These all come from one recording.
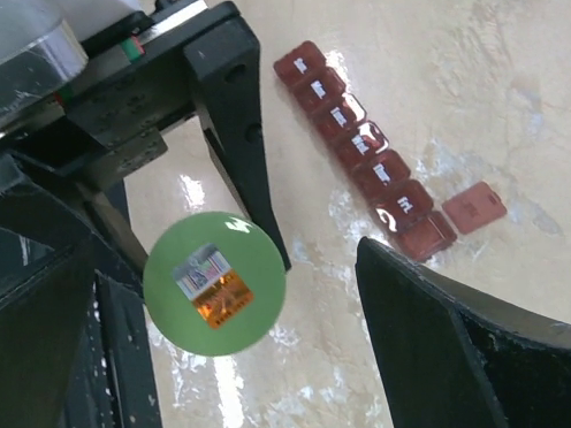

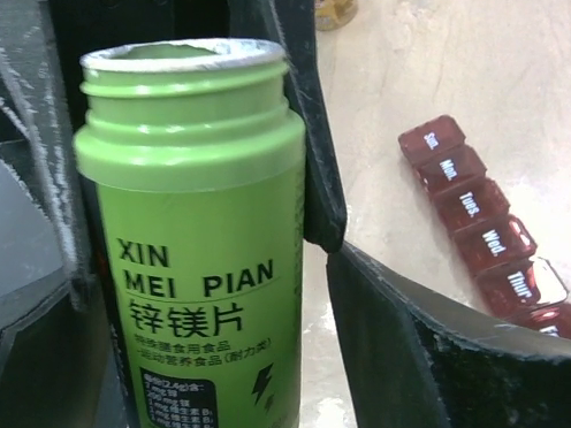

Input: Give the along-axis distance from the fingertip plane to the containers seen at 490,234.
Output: About 7.3 centimetres.
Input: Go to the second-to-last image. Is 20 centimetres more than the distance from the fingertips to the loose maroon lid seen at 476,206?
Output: nope
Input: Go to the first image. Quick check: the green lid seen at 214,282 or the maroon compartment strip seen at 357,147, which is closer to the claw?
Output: The green lid is closer.
